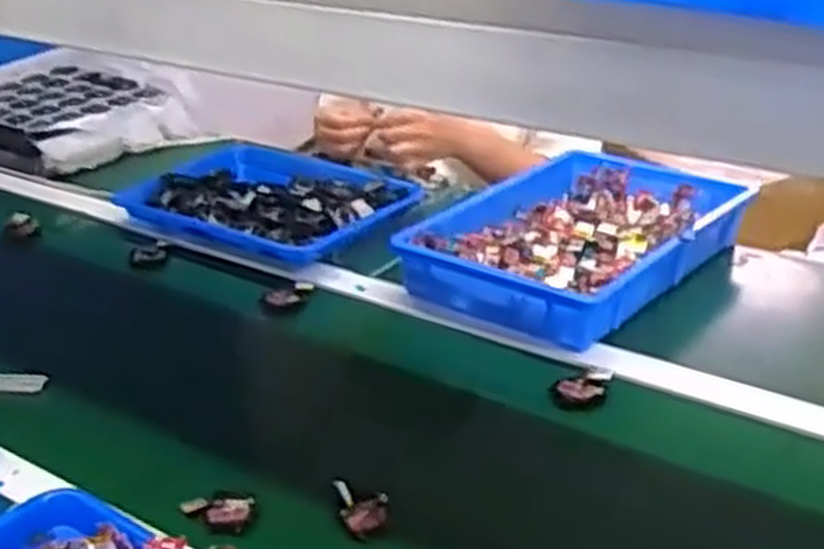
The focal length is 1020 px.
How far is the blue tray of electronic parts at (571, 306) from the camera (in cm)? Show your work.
Endpoints: (444, 311), (730, 182)
Real span: about 34.9 cm
Span in the image = sqrt((730 - 444)^2 + (311 - 182)^2) = 314 px
Depth = focal length * real span / span in the image = 1020 * 34.9 / 314 = 113.4 cm
